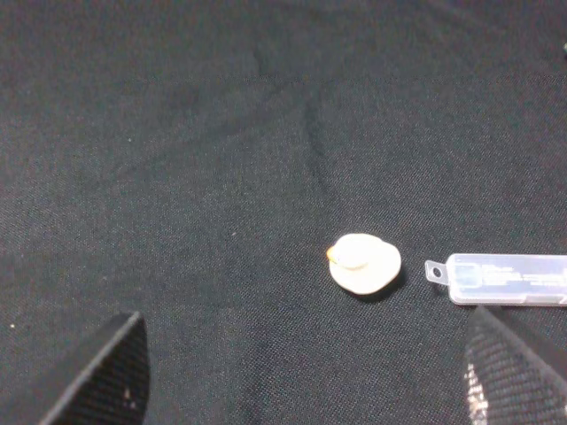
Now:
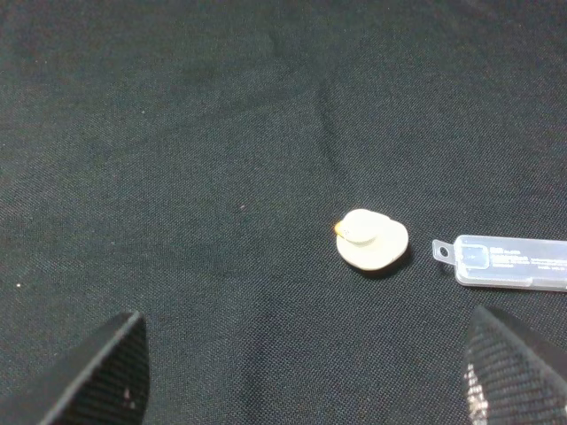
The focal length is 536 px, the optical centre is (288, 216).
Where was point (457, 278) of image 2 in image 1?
[451, 298]
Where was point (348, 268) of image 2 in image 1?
[342, 292]
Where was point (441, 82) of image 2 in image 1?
[427, 95]
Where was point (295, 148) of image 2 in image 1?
[284, 170]
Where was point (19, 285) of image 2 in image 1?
[13, 326]
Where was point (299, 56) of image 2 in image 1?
[284, 74]
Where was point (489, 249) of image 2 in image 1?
[481, 267]
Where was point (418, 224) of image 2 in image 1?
[410, 243]
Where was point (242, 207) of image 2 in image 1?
[233, 234]
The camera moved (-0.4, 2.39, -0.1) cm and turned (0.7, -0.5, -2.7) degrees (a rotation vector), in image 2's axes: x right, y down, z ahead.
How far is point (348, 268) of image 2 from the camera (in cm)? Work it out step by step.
Match in image 1: (342, 292)
Lens distortion: small
Without the rotation = (342, 292) rotated by (-0.7, 0.5, 2.7) degrees = (343, 301)
Disparity in y = 301 − 268 = 33 px
Pixels from centre = 301 − 216 = 85 px
Depth = (focal length × move down − pixels from centre × move ahead) / disparity = (536 × 2.39 − 85 × (-0.1)) / 33 = (1281.04 − (-8.5)) / 33 = 1289.54 / 33 = 39.1 cm
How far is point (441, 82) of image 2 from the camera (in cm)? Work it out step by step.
Match in image 1: (427, 95)
Lens distortion: small
Without the rotation = (427, 95) rotated by (-0.7, 0.5, 2.7) degrees = (437, 108)
Disparity in y = 108 − 82 = 26 px
Pixels from centre = 108 − 216 = -108 px
Depth = (focal length × move down − pixels from centre × move ahead) / disparity = (536 × 2.39 − (-108) × (-0.1)) / 26 = (1281.04 − 10.8) / 26 = 1270.24 / 26 = 48.9 cm
